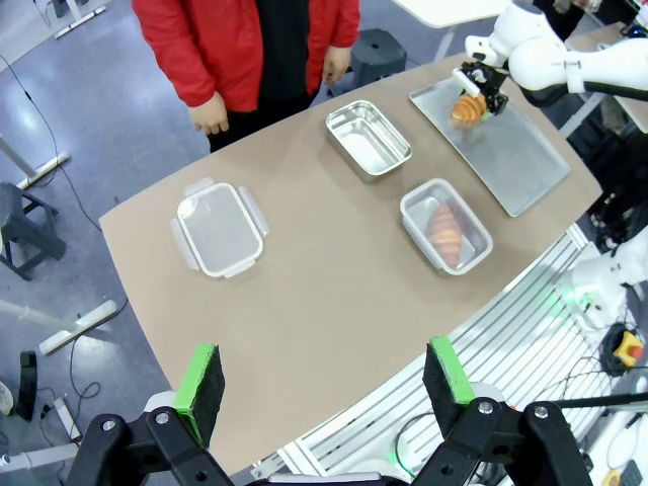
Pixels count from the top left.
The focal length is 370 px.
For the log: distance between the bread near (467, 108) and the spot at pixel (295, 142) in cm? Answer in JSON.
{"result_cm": 45.1}

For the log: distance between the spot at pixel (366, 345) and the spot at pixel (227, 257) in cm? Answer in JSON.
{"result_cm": 31.4}

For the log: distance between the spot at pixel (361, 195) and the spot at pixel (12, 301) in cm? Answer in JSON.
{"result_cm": 191.1}

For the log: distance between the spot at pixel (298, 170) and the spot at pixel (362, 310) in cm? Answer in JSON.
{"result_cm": 32.7}

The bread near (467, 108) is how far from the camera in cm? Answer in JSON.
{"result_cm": 84.9}

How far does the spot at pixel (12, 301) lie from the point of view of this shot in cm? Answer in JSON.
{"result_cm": 144.3}

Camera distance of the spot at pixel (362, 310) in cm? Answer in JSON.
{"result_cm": 69.0}

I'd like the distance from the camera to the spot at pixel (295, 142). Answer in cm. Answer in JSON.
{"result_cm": 80.8}

